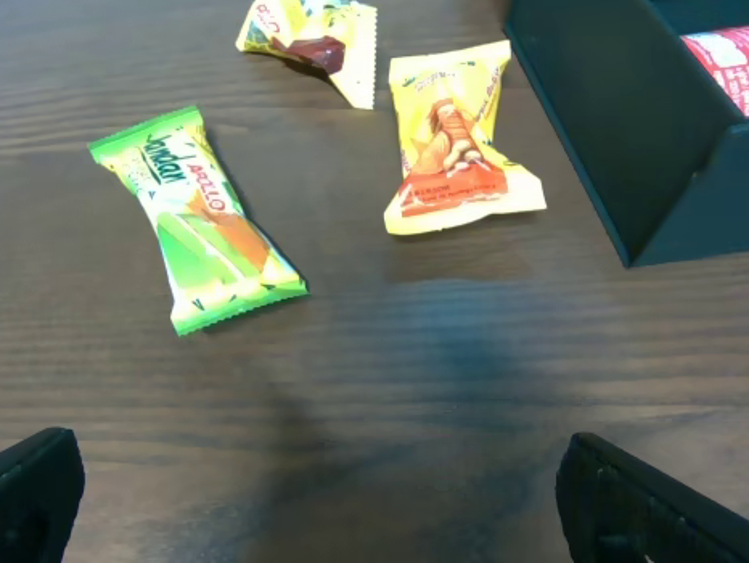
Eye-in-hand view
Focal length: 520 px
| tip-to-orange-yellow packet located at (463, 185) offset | 62 mm right, 10 mm up, 140 mm forward. |
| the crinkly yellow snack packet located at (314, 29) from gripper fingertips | 258 mm. |
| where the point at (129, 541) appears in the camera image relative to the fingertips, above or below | Below. |
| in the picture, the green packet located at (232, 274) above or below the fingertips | Above. |
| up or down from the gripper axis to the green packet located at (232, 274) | Down. |
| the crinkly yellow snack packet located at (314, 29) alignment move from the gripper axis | 1 mm left, 67 mm up. |
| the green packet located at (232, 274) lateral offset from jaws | 33 mm left. |
